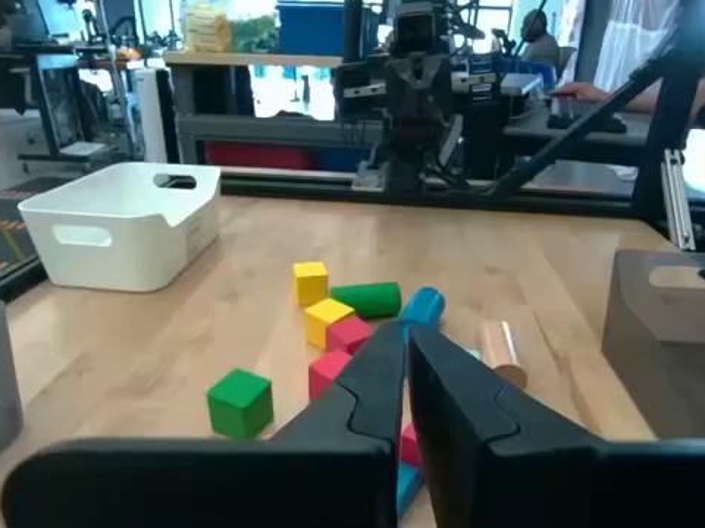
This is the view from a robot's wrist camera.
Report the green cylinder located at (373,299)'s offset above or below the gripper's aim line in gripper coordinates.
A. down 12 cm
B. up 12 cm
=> A.
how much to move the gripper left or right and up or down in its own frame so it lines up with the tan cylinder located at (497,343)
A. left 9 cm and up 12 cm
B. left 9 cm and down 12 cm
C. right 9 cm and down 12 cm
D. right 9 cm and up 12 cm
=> C.
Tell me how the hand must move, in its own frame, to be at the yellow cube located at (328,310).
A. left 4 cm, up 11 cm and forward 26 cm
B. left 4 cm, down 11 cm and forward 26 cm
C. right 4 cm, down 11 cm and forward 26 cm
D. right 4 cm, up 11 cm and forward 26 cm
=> B.
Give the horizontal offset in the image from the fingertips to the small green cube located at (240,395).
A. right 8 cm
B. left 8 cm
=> B.
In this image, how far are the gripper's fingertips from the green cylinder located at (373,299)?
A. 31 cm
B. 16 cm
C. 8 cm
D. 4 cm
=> A.
